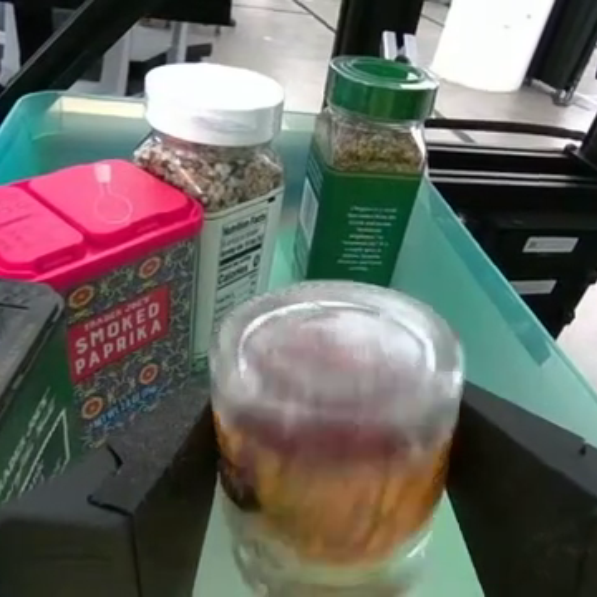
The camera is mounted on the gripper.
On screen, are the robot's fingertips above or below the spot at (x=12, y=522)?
The robot's fingertips appear above the spot at (x=12, y=522) in the picture.
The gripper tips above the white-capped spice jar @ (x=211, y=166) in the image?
No.
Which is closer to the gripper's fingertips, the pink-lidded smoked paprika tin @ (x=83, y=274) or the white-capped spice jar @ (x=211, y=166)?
The closer one is the pink-lidded smoked paprika tin.
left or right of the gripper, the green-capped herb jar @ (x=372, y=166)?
Right for the green-capped herb jar @ (x=372, y=166).
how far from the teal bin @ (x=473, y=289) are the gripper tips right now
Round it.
The gap is 4 inches.
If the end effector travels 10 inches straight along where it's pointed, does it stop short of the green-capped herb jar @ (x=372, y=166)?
No
